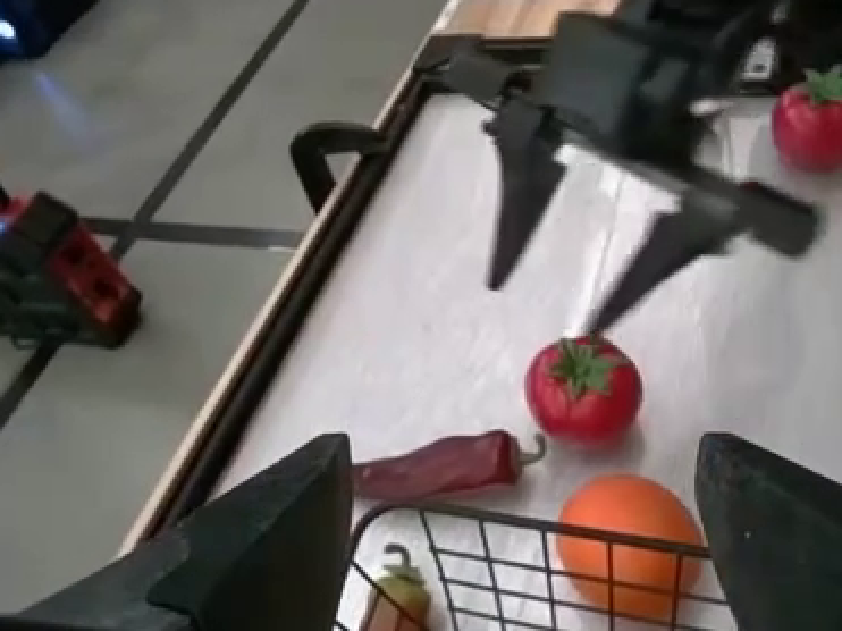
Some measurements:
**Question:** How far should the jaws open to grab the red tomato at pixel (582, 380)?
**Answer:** 0.068 meters

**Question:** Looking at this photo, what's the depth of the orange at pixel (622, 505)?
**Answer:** 0.368 meters

